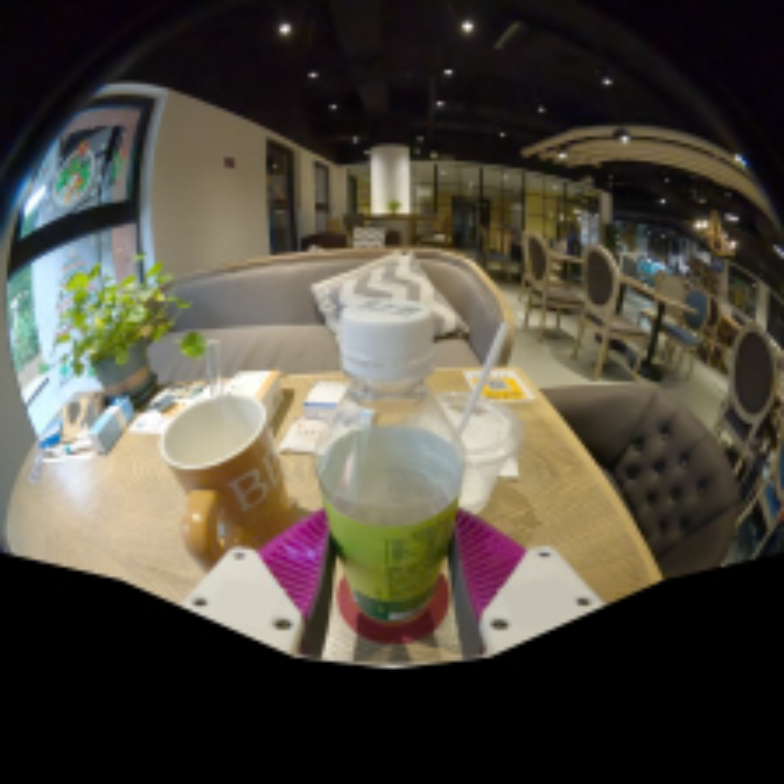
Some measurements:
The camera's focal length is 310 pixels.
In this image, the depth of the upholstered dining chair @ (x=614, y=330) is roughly 177.2 cm.
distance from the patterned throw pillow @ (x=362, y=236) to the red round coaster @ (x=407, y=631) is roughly 397.4 cm
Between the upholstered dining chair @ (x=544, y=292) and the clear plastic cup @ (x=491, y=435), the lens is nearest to the clear plastic cup.
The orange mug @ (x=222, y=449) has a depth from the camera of 22.9 cm.
